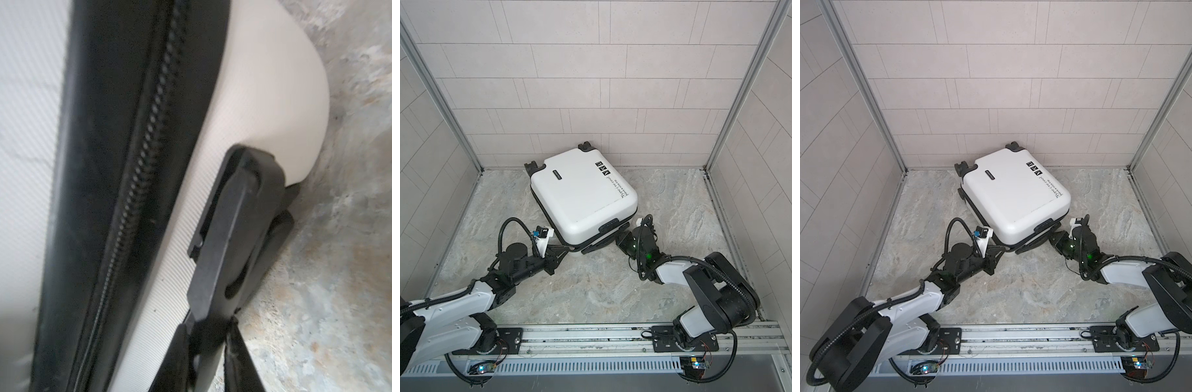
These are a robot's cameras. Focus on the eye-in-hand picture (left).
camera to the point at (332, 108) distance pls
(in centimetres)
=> ~11.9 centimetres
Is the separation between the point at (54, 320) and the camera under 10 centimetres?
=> yes
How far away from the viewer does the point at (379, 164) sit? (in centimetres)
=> ~9.8 centimetres
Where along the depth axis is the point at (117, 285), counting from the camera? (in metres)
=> ~0.075 metres
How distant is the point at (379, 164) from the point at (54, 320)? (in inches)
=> ~5.7 inches
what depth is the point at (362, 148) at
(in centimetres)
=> ~10.4 centimetres
